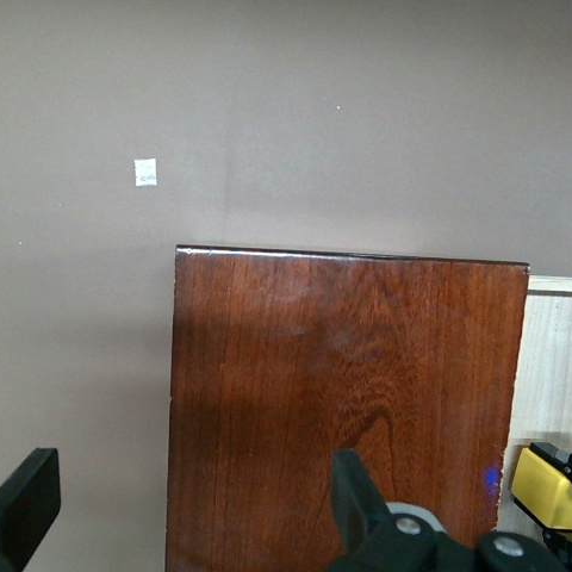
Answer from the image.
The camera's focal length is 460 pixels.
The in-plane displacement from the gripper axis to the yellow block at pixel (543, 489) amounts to 29.2 centimetres to the right and 13.4 centimetres down.
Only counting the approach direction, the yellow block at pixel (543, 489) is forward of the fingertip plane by 23.1 centimetres.
